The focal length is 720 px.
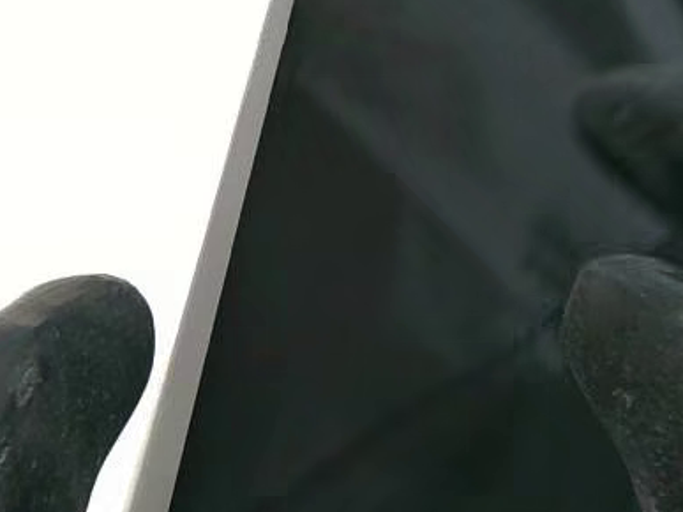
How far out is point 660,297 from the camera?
84 mm

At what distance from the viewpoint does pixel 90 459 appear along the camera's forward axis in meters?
0.079

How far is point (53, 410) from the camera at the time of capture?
69 mm

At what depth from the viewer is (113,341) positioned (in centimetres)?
8.6

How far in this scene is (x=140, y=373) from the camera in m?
0.096

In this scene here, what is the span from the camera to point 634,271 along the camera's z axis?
9.2 cm
